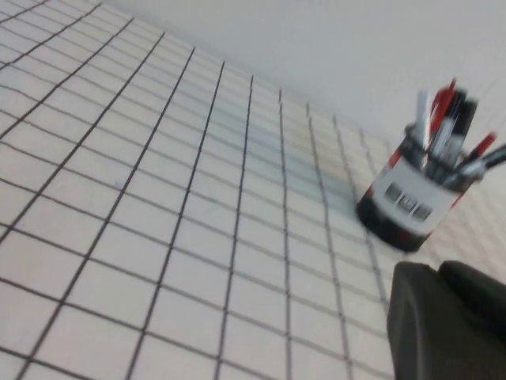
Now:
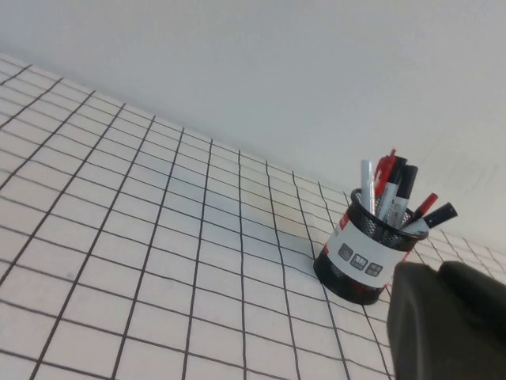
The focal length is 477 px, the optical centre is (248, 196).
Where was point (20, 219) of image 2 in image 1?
[67, 128]
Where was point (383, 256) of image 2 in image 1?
[434, 197]
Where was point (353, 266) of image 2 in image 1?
[399, 209]
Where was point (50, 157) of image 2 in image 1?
[94, 75]
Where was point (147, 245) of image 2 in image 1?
[191, 167]
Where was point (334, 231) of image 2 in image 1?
[381, 172]
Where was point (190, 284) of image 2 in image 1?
[234, 209]
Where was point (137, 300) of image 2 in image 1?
[183, 216]
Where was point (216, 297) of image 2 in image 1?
[259, 223]
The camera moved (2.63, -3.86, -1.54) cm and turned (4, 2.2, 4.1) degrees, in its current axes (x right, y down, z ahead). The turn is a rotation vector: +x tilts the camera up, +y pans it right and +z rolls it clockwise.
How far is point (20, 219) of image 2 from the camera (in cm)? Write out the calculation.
Match in image 1: (67, 128)
Lens distortion: small
Without the rotation = (67, 128) rotated by (-4, -2.2, -4.1) degrees = (44, 175)
Disparity in y = 175 - 219 = -44 px
Pixels from centre = 175 - 196 = -21 px
Depth = (focal length * move down - pixels from centre * move ahead) / disparity = (477 * (-3.86) - (-21) * (-1.54)) / (-44) = (-1841.22 - 32.34) / (-44) = -1873.56 / (-44) = 42.6 cm
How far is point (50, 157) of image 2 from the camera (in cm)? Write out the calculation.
Match in image 1: (94, 75)
Lens distortion: small
Without the rotation = (94, 75) rotated by (-4, -2.2, -4.1) degrees = (69, 120)
Disparity in y = 120 - 157 = -37 px
Pixels from centre = 120 - 196 = -76 px
Depth = (focal length * move down - pixels from centre * move ahead) / disparity = (477 * (-3.86) - (-76) * (-1.54)) / (-37) = (-1841.22 - 117.04) / (-37) = -1958.26 / (-37) = 52.9 cm
